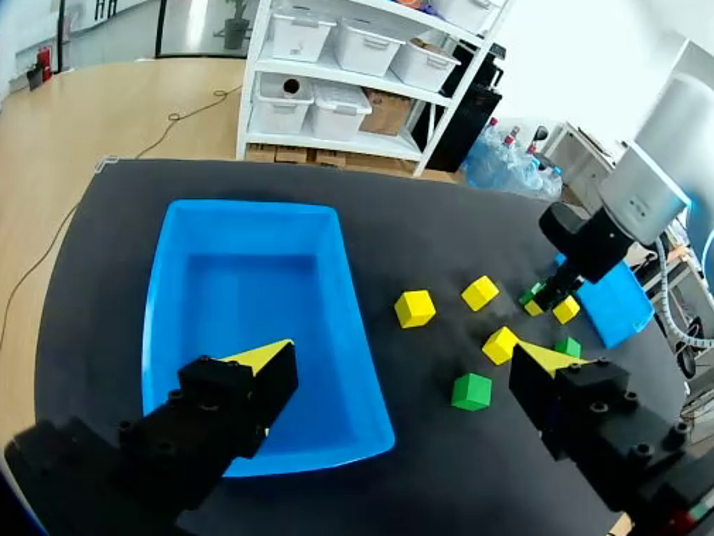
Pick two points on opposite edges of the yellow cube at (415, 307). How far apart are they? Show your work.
Physical size: about 3.8 cm
Edges: (398, 313), (431, 302)
Apparent size = sqrt((431 - 398)^2 + (313 - 302)^2) = 35 px
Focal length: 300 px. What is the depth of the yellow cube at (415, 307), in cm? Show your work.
Depth = focal length * physical size / apparent size = 300 * 3.8 / 35 = 32.6 cm
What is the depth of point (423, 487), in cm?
20.2
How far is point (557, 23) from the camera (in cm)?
176.9
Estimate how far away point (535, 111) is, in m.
2.442
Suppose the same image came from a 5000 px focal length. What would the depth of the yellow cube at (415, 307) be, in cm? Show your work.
Depth = focal length * physical size / apparent size = 5000 * 3.8 / 35 = 542.9 cm
